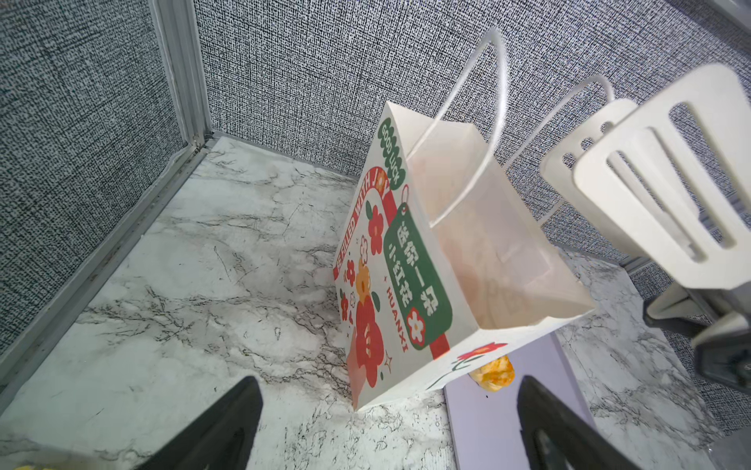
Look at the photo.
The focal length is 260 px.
How do I reposition the tool tip sideways and up or down so it's aimed at the lilac tray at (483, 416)?
A) 142 mm right / 292 mm up B) 142 mm left / 292 mm down C) 142 mm left / 292 mm up D) 142 mm right / 292 mm down
D
What's the distance from my viewpoint to the lilac tray?
A) 374 mm B) 226 mm
A
